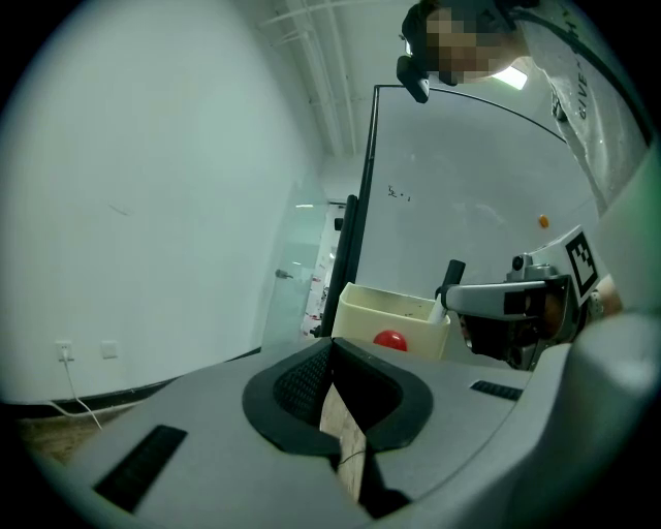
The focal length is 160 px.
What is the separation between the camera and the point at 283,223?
6.268 feet

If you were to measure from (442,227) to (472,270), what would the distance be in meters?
0.094

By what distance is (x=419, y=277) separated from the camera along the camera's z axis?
9.53 inches

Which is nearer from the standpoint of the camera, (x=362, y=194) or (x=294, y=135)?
(x=362, y=194)

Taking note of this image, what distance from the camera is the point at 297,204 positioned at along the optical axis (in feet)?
6.963

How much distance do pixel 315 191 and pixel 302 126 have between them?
1070 millimetres

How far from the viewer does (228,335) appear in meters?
1.283

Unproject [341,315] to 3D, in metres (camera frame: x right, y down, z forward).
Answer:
(0.010, 0.054, 0.156)

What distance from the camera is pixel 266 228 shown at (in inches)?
65.13

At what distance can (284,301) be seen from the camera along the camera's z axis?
1982mm

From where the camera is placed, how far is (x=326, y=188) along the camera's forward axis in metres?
2.819

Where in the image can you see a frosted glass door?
(293,270)

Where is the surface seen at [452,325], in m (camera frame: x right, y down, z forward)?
(0.195, 0.101, 0.204)

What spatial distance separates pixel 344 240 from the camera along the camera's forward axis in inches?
10.75

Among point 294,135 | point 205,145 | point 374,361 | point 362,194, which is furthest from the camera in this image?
point 294,135

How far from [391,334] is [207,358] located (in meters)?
1.693

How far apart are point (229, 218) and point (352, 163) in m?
2.618

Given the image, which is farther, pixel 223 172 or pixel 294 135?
pixel 294 135
